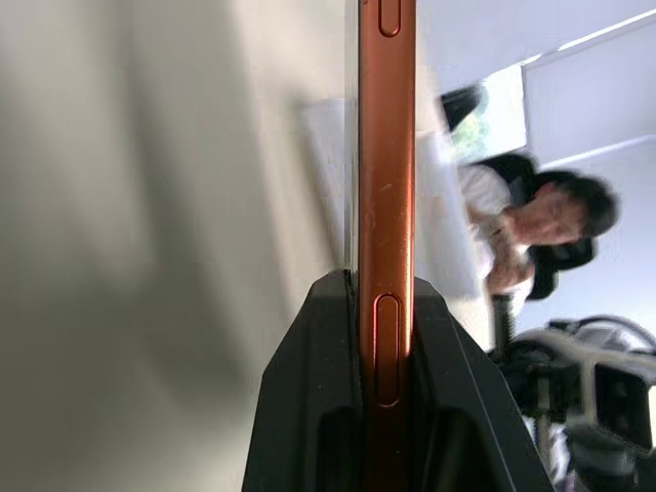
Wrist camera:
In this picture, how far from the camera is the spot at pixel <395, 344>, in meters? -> 0.065 m
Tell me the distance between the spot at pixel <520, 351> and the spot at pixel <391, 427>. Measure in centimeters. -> 24.2 cm
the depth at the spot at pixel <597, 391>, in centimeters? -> 23.2 cm
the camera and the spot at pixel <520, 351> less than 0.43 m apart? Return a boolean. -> true
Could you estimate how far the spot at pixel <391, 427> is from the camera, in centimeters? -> 6.5 cm
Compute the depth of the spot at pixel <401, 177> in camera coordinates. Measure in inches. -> 2.6 in
